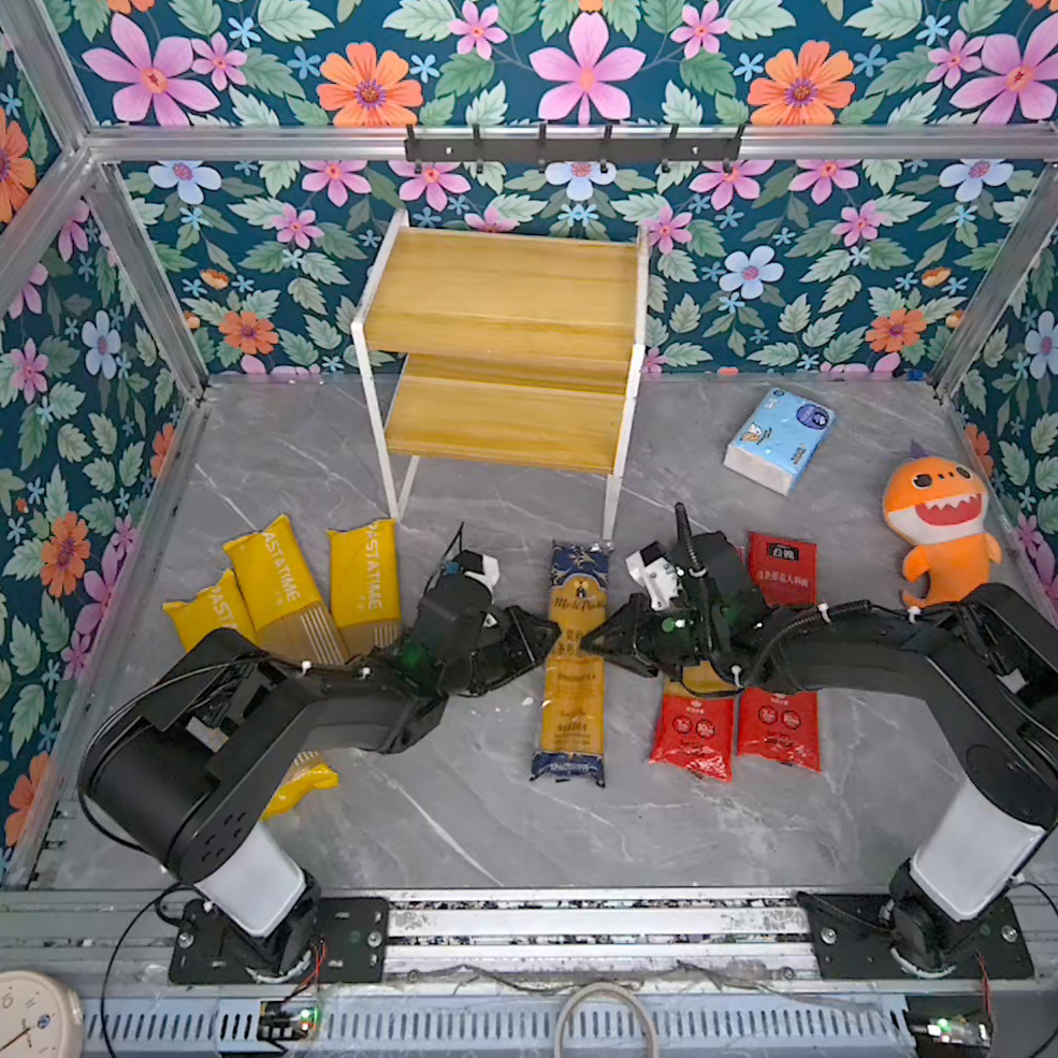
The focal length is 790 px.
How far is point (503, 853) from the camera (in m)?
0.813
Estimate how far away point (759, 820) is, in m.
0.831
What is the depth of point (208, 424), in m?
1.202
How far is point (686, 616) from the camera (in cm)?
81.9
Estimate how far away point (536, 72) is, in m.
0.897
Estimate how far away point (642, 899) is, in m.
0.788
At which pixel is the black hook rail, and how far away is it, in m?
(476, 148), 0.934 m
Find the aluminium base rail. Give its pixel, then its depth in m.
(445, 941), 0.769 m
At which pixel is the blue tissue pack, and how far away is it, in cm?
(783, 436), 108.8 cm
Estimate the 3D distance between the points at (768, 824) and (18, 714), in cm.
82.2
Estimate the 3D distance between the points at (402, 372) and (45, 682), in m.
0.558
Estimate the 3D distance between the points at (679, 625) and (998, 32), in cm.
73.2
